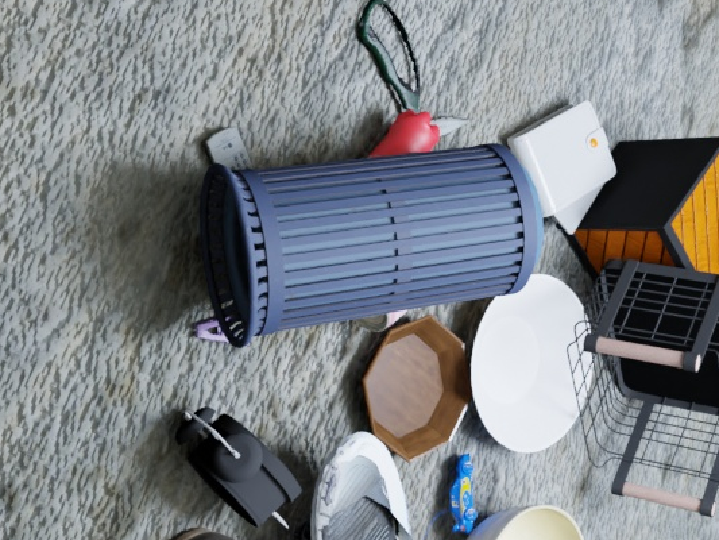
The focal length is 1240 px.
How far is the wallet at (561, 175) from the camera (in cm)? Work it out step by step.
Edge pixels: (524, 130), (575, 232)
True size ~ 11.7 cm
Apparent size = sqrt((575 - 524)**2 + (232 - 130)**2) = 114 px
Depth = focal length * true size / apparent size = 1240 * 11.7 / 114 = 127.3 cm
